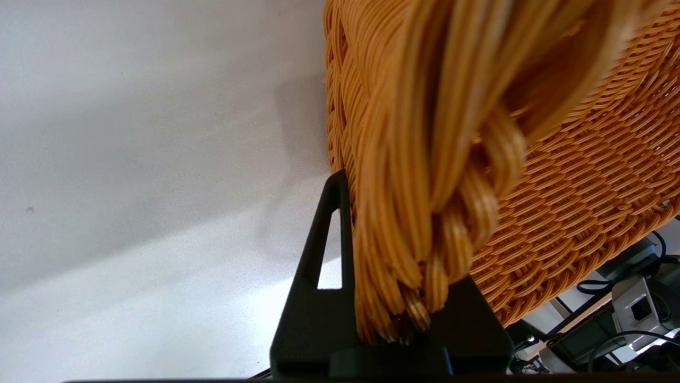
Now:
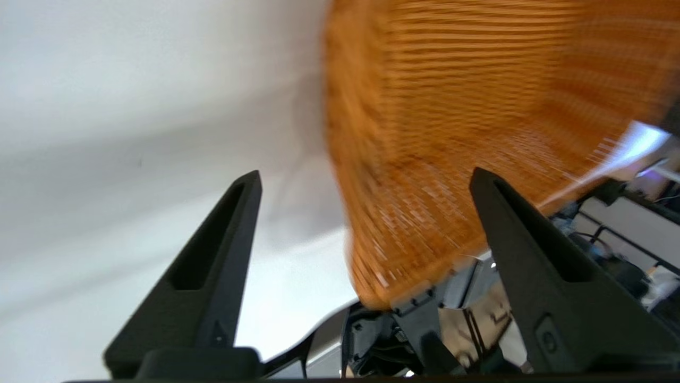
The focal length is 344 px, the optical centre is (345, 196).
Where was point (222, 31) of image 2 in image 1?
[127, 0]
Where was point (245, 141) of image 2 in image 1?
[199, 166]
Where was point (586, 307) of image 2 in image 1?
on the gripper
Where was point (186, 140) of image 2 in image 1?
[102, 173]
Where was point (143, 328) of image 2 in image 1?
on the gripper
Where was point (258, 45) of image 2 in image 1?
[204, 22]
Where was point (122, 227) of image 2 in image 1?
[27, 285]
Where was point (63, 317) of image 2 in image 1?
out of view
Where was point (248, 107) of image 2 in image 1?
[198, 120]
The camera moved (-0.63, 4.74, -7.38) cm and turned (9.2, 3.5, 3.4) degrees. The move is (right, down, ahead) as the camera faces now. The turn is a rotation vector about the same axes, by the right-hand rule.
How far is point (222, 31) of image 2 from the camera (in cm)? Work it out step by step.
Same point in image 1: (127, 0)
Lens distortion: small
With the camera's turn undone = (127, 0) rotated by (-9.2, -3.5, -3.4) degrees = (104, 74)
Shift in x = 104 - 222 = -118 px
Pixels from centre = 104 - 345 = -241 px
Depth = (focal length × move right - pixels from centre × move ahead) / shift = (344 × (-0.63) - (-241) × (-7.38)) / (-118) = (-216.72 - 1778.58) / (-118) = -1995.3 / (-118) = 16.9 cm
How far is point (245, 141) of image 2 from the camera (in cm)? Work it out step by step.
Same point in image 1: (199, 166)
Lens distortion: small
With the camera's turn undone = (199, 166) rotated by (-9.2, -3.5, -3.4) degrees = (173, 231)
Shift in y = 231 - 141 = 90 px
Pixels from centre = 231 - 196 = 35 px
Depth = (focal length × move down - pixels from centre × move ahead) / shift = (344 × 4.74 - 35 × (-7.38)) / 90 = (1630.56 - (-258.3)) / 90 = 1888.86 / 90 = 21.0 cm
